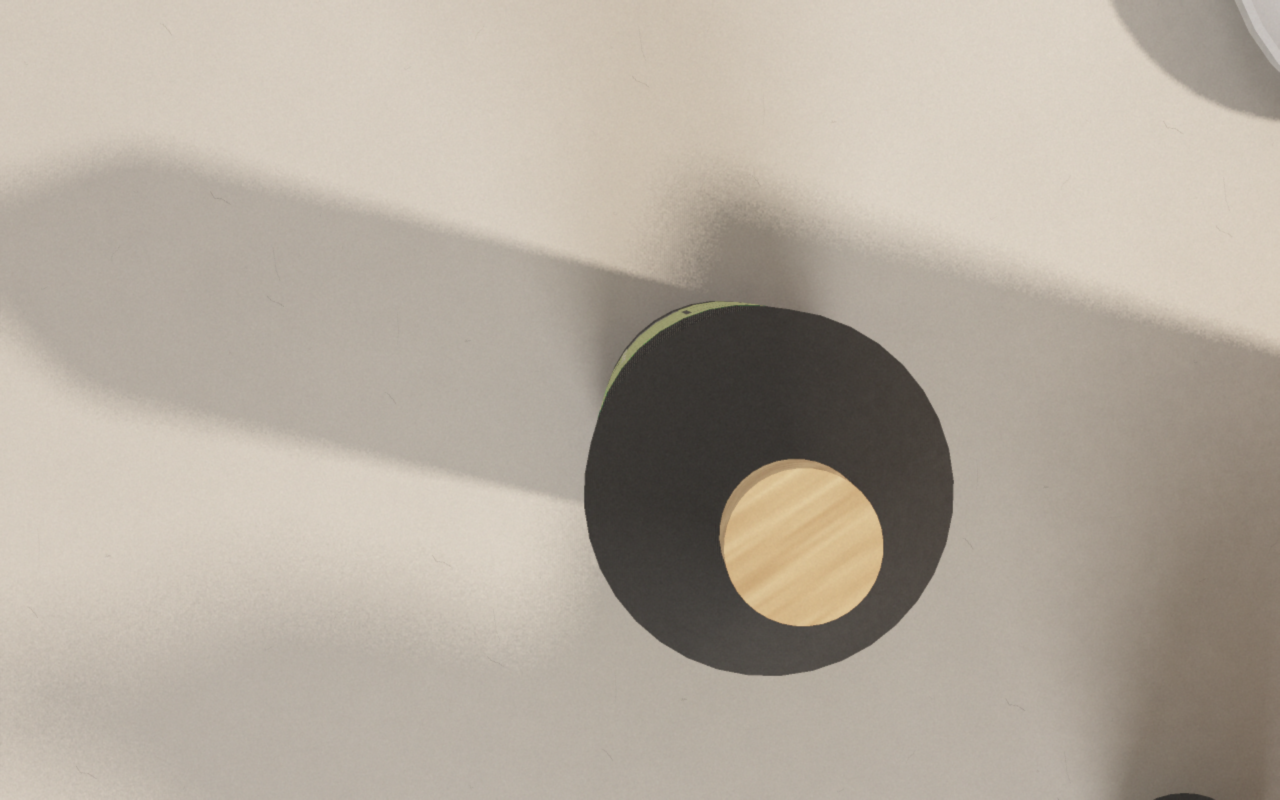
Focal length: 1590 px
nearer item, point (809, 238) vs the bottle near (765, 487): The bottle near (765, 487).
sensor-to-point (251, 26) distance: 59.9 centimeters.
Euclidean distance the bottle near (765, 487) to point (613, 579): 8.6 centimeters.
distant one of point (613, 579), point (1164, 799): Point (1164, 799).
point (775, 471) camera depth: 30.1 centimeters.
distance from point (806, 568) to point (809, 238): 32.1 centimeters.
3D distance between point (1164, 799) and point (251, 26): 45.8 centimeters.
